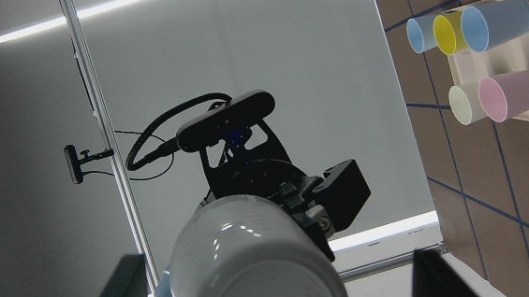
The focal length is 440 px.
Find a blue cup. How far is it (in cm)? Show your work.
Pixel: (418, 28)
Edge pixels: (421, 16), (422, 52)
Apparent size = √((422 − 421)² + (52 − 16)²) = 36 px
Physical size ≈ 7.4 cm
Depth = focal length × physical size / apparent size = 440 × 7.4 / 36 = 90.4 cm
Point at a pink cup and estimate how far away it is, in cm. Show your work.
Pixel: (508, 93)
Edge pixels: (508, 73), (516, 114)
Apparent size = √((516 − 508)² + (114 − 73)²) = 42 px
Physical size ≈ 6.5 cm
Depth = focal length × physical size / apparent size = 440 × 6.5 / 42 = 68.1 cm
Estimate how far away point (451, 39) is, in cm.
77.9
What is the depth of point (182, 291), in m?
0.225
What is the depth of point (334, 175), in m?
0.288
